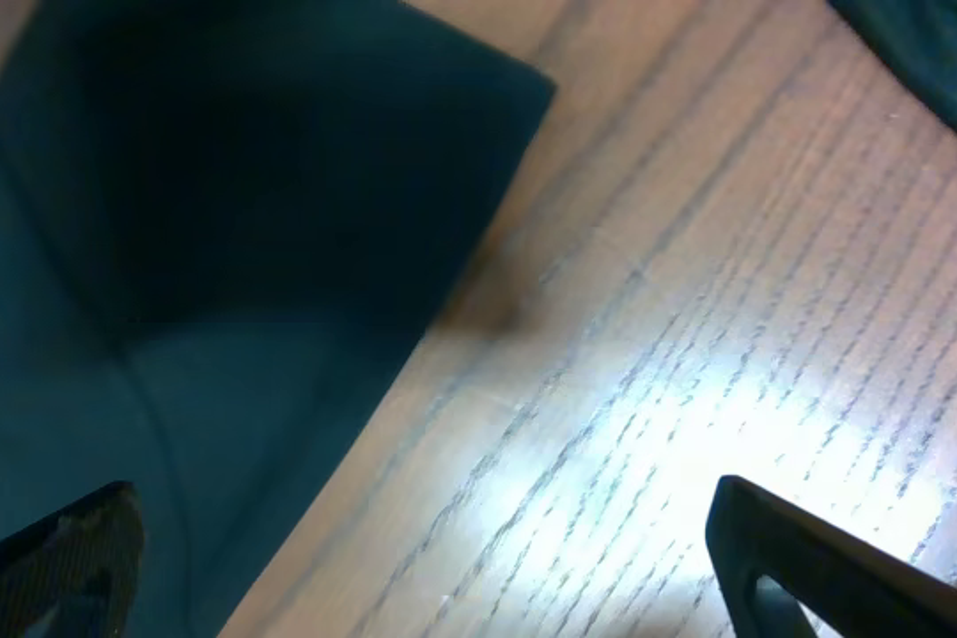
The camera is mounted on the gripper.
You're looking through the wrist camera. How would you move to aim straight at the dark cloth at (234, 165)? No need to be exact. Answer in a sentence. That's 2 inches left and 2 inches up.
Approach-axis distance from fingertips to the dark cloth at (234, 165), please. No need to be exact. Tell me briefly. Roughly 3 inches.
